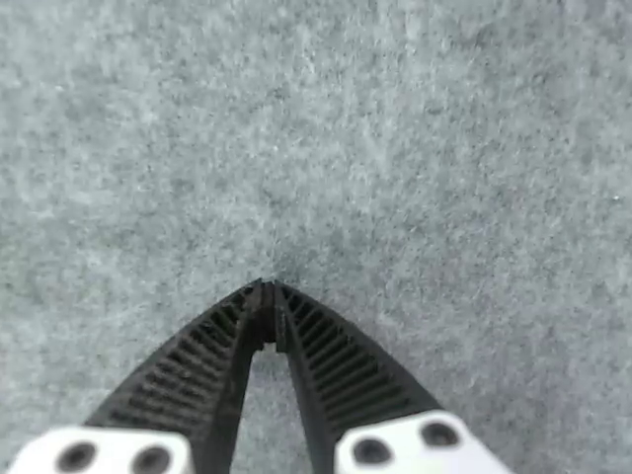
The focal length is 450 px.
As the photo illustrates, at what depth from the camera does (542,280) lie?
0.140 meters

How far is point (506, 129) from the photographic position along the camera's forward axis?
0.136 meters

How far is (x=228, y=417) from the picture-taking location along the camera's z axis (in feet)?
0.306

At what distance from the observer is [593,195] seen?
0.138 metres

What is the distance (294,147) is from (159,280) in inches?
2.33

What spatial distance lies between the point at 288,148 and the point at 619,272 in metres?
0.110

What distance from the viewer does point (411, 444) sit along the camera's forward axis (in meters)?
0.075

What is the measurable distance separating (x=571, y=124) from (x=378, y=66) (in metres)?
0.061

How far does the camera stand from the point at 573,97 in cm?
13.5

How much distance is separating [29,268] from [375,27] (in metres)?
0.128

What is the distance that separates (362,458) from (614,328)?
0.110m

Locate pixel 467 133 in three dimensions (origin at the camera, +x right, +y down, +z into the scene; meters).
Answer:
(0.048, -0.030, 0.136)

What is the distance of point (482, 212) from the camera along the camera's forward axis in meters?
0.138

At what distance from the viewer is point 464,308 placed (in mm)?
141

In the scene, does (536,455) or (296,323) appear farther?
(536,455)

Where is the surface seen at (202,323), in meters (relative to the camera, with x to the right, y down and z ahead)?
(-0.026, 0.022, 0.110)

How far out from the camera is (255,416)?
5.76 inches

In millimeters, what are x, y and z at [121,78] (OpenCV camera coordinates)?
(-56, -46, 134)

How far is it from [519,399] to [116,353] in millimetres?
129

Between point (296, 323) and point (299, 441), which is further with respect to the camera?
point (299, 441)
